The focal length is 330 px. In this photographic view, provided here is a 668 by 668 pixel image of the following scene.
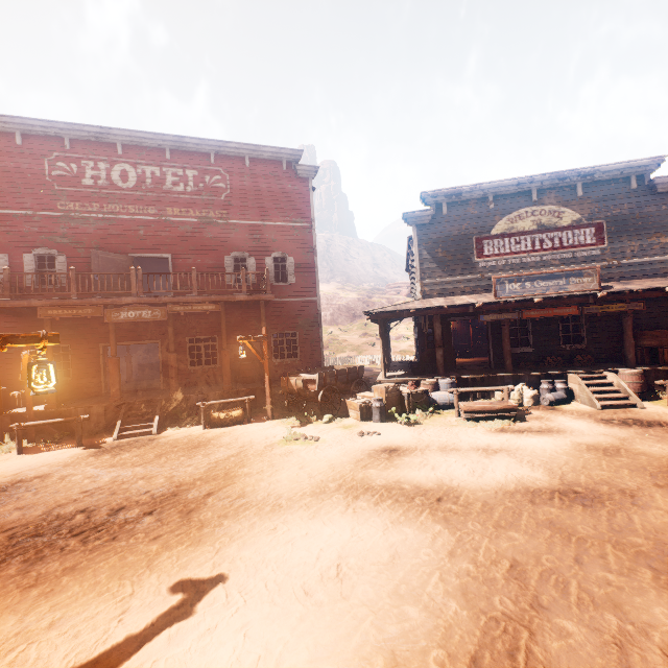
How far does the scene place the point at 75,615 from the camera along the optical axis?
11.8ft

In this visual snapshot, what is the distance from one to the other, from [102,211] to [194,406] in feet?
32.3

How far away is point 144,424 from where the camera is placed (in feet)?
37.7

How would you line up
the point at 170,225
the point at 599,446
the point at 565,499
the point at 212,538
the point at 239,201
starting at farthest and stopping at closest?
the point at 239,201, the point at 170,225, the point at 599,446, the point at 565,499, the point at 212,538

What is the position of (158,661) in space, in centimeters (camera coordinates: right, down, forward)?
(-158, 294, 300)

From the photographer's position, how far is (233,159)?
16906 millimetres

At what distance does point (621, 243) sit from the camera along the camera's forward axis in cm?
1343

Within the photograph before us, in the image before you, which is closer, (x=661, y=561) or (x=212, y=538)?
(x=661, y=561)

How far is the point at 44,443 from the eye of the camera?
10.9m

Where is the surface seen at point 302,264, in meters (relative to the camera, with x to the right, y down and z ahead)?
(-1.70, -3.71, 17.84)

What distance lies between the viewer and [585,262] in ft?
44.9

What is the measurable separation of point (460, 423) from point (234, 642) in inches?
325

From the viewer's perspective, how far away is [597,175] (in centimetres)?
1342

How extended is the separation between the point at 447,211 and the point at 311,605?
1491cm

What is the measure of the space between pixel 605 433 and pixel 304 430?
26.0 ft

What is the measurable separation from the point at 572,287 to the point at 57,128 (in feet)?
71.7

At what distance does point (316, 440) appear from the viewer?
9.20 metres

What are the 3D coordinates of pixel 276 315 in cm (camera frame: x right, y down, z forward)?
(-300, -95, 1728)

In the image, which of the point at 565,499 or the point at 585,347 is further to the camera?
the point at 585,347

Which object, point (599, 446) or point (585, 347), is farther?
point (585, 347)

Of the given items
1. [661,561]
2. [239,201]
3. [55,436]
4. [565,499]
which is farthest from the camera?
[239,201]

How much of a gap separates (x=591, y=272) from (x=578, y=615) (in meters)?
12.1

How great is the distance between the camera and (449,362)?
14.5 meters
